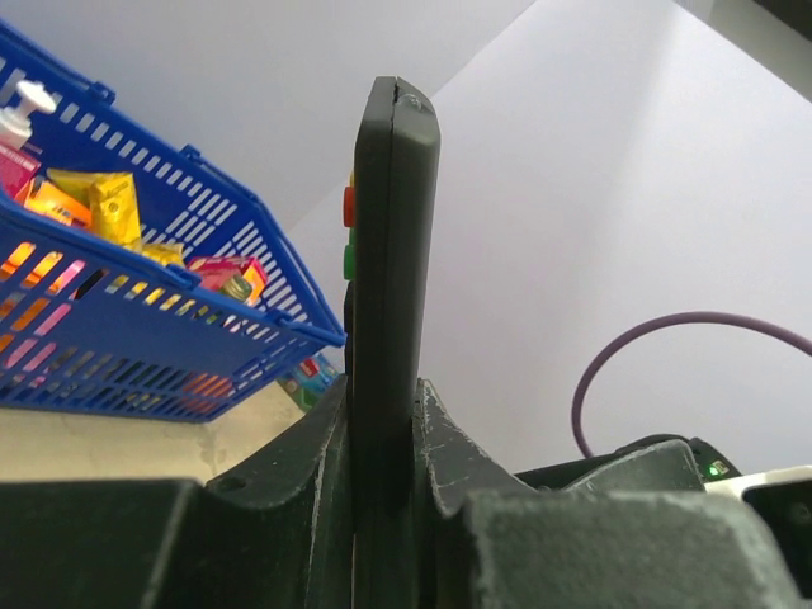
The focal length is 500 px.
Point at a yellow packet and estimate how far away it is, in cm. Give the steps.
Pixel: (114, 203)
Edges: (91, 215), (137, 211)
Size in pixels = sqrt((137 - 91)^2 + (215 - 211)^2) = 46 px
Actual size: about 4.7 cm
Depth = focal length * actual size / size in pixels = 500 * 4.7 / 46 = 51.1 cm
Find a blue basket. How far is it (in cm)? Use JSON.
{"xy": [124, 339], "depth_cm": 41.6}
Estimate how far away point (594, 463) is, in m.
0.20
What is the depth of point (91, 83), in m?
0.50
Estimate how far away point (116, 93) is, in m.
0.56
